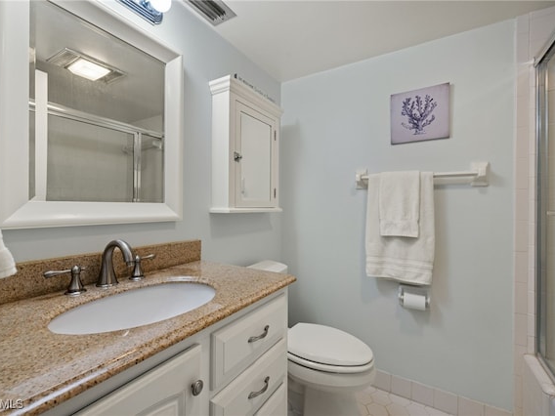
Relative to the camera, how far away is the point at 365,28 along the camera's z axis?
146 cm

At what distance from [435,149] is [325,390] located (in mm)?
1396

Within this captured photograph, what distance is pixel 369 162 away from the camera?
5.70ft

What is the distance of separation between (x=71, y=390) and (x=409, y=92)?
1.92m

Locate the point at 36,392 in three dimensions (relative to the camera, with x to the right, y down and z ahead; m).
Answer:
(-0.34, 0.26, 0.36)

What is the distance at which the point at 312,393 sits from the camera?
1.37 metres

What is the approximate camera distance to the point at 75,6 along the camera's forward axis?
0.86 m

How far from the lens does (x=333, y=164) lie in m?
1.86

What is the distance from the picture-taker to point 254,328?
81cm

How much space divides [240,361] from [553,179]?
1542 mm

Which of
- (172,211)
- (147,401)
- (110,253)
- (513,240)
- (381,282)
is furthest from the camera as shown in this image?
(381,282)

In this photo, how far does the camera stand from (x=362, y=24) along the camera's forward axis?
1426mm

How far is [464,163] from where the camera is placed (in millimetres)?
1495

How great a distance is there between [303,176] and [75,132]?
1404 millimetres

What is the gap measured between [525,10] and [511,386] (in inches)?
74.3

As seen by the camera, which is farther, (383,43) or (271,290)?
(383,43)

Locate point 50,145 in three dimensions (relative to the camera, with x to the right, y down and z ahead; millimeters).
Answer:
(-727, -198, 820)

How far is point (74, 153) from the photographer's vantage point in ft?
2.89

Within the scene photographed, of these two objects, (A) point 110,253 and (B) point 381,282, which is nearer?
(A) point 110,253

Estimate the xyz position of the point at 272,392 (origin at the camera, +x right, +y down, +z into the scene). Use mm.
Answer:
(-20, 638, 915)

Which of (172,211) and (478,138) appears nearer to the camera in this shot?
(172,211)

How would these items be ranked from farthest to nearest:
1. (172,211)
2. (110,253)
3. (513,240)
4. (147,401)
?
(513,240), (172,211), (110,253), (147,401)

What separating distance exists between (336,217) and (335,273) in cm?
39
